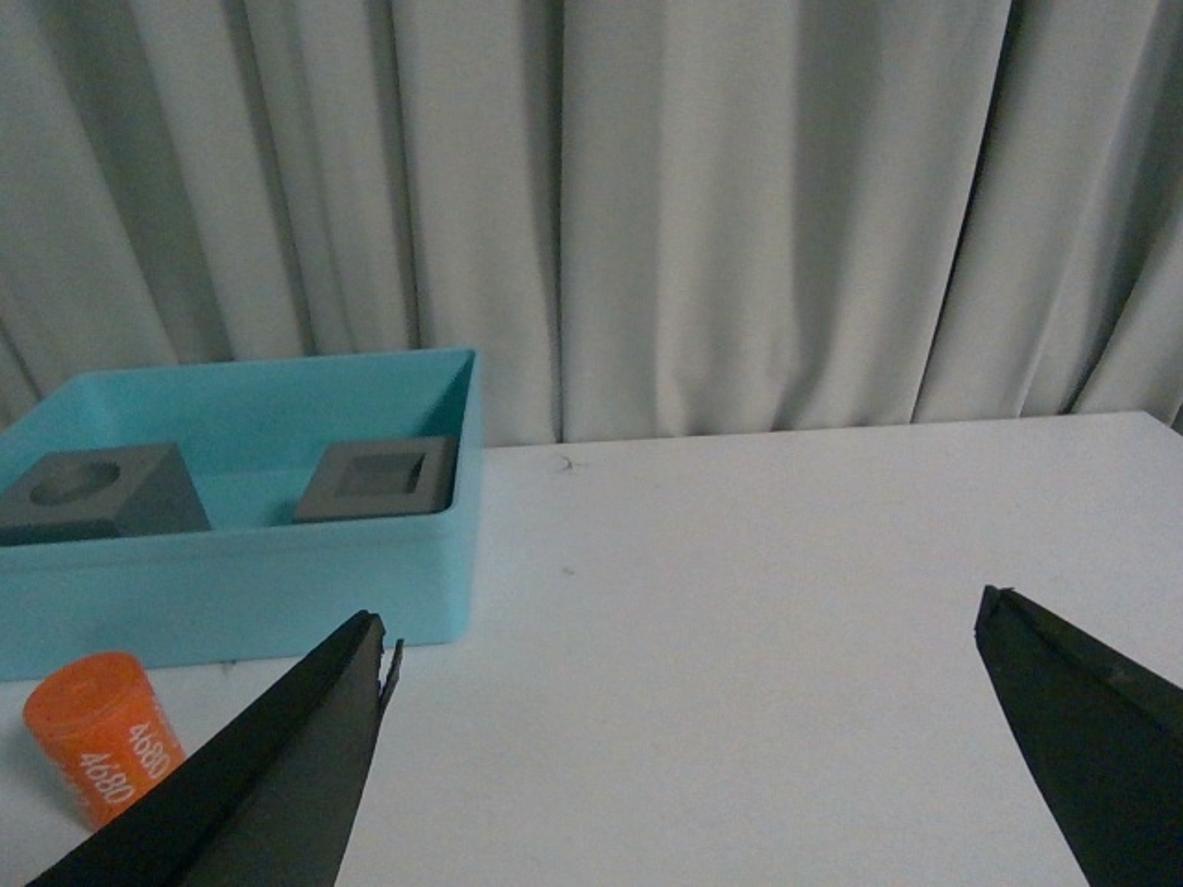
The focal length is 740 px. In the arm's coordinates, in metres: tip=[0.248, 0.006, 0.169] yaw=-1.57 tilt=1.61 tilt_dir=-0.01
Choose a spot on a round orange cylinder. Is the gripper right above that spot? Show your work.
Round orange cylinder: pixel (97, 719)
Going straight down, the gripper lands: below the image
Gap right in the image ≈ -0.231 m
Gap up in the image ≈ 0.150 m
Image right, in the arm's axes = (cos(yaw), sin(yaw)) = (cos(-1.57), sin(-1.57)) = (0.001, -1.000)
Image up, in the arm's axes = (-sin(yaw), cos(yaw)) = (1.000, 0.001)
Move = gap right × image right + gap up × image up = -0.231 × (0.001, -1.000) + 0.150 × (1.000, 0.001) = (0.150, 0.231) m
Target = tip + move = (0.248, 0.006) + (0.150, 0.231) = (0.398, 0.237) m
Distance to move = √(0.150² + 0.231²) = 0.275 m
Lined up (within 0.02 m)? 0.275 ≥ 0.02, so no
